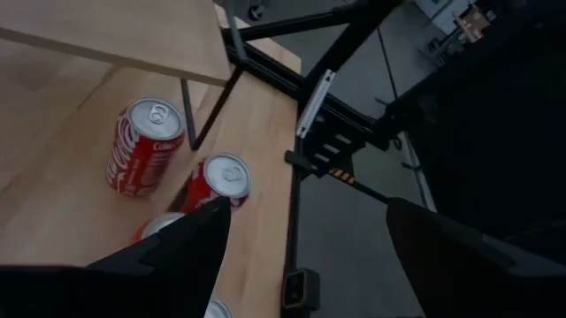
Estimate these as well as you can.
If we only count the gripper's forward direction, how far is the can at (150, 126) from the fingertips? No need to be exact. 174 mm
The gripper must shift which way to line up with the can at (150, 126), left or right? Left
